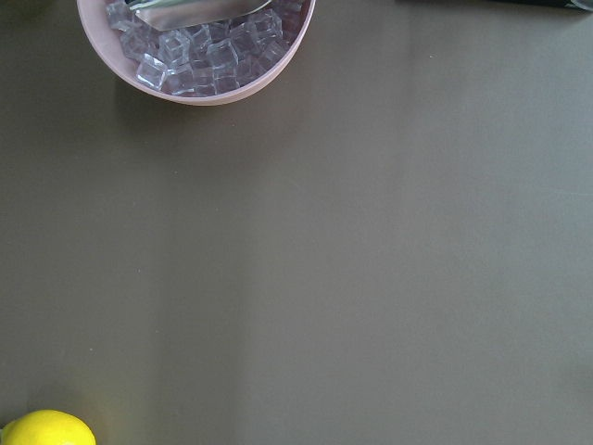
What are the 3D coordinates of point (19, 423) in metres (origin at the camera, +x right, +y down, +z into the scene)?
(-0.264, 0.192, 0.405)

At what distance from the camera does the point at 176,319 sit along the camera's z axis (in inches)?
17.40

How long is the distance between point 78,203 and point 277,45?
0.262 m

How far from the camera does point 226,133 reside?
1.460 ft

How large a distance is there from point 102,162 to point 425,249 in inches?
13.65

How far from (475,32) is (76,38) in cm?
41.7

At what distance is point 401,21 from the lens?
1.450 ft

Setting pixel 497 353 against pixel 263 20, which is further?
pixel 497 353

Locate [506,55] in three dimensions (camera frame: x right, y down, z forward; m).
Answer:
(0.213, -0.170, 0.437)

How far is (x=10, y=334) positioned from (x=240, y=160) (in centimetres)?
30.2

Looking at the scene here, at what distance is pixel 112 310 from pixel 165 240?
0.297ft

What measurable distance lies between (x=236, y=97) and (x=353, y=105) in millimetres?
130

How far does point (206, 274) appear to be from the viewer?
17.41 inches

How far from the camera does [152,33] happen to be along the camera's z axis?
39.1 cm

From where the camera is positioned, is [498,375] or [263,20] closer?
[263,20]

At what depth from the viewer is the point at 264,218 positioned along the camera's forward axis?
0.442 metres

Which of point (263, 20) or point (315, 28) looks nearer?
point (263, 20)

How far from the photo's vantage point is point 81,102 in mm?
451

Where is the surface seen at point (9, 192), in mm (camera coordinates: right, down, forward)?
(-304, -30, 451)

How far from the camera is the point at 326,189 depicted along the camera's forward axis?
44.0 cm

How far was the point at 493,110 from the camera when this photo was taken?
1.432ft
